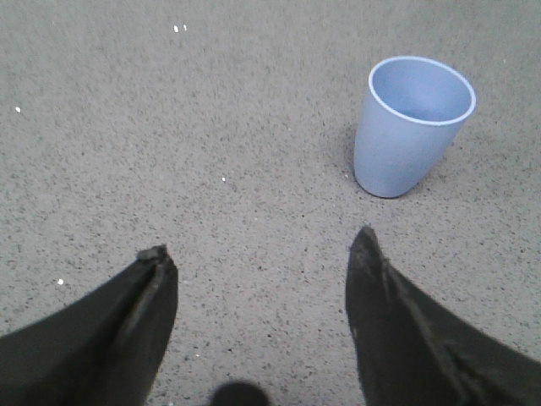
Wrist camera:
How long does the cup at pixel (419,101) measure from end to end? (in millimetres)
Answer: Approximately 116 millimeters.
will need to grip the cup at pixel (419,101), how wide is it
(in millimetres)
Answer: Approximately 73 millimeters.
